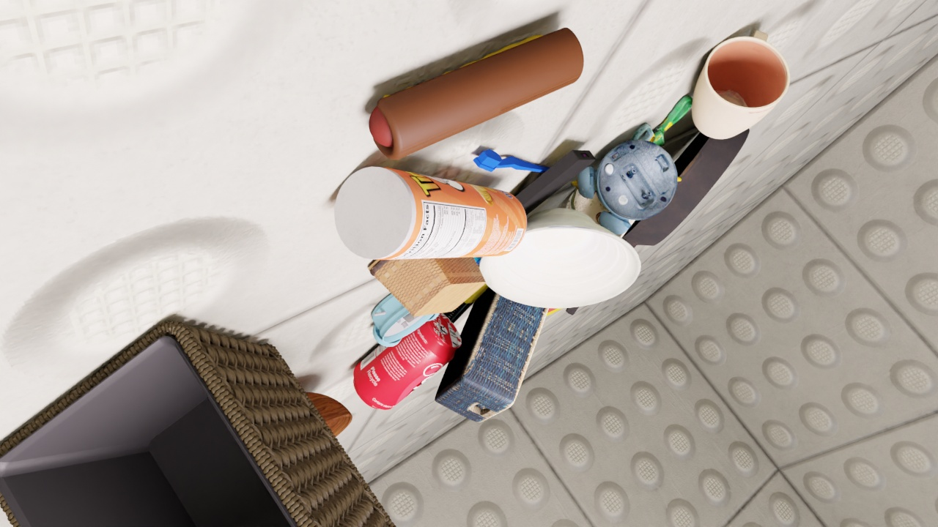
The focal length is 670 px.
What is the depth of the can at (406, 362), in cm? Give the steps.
Edges: (359, 397), (453, 322)
Real size parallel to the image plane ≈ 15.5 cm
Size in the image = √((453 - 359)² + (397 - 322)²) = 120 px
Depth = focal length · real size / size in the image = 670 · 15.5 / 120 = 86.5 cm
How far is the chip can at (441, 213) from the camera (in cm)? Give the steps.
Edges: (333, 214), (526, 214)
Real size parallel to the image plane ≈ 15.4 cm
Size in the image = 526 - 333 = 193 px
Depth = focal length · real size / size in the image = 670 · 15.4 / 193 = 53.5 cm
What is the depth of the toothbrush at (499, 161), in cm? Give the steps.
Edges: (478, 153), (542, 172)
Real size parallel to the image plane ≈ 6.1 cm
Size in the image = √((542 - 478)² + (172 - 153)²) = 67 px
Depth = focal length · real size / size in the image = 670 · 6.1 / 67 = 61.0 cm
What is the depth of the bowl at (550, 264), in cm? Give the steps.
Edges: (479, 264), (641, 264)
Real size parallel to the image plane ≈ 18.3 cm
Size in the image = 641 - 479 = 162 px
Depth = focal length · real size / size in the image = 670 · 18.3 / 162 = 75.7 cm
